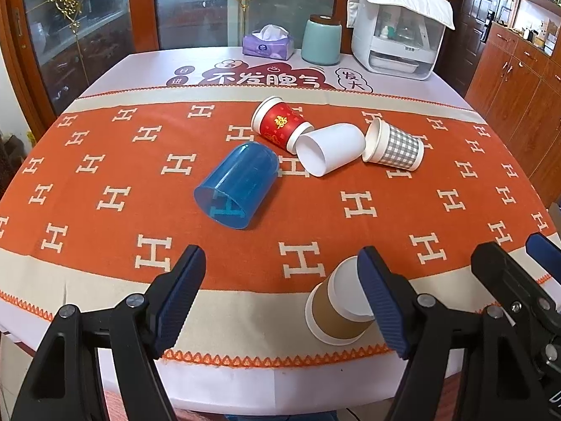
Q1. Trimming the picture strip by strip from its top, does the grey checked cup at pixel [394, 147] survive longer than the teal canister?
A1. yes

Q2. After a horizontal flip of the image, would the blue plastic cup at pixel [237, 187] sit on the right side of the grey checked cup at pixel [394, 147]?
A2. yes

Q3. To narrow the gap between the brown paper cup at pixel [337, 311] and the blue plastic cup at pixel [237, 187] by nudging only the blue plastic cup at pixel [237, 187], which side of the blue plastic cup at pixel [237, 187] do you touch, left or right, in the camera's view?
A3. left

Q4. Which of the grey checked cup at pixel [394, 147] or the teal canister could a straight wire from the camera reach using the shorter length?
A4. the grey checked cup

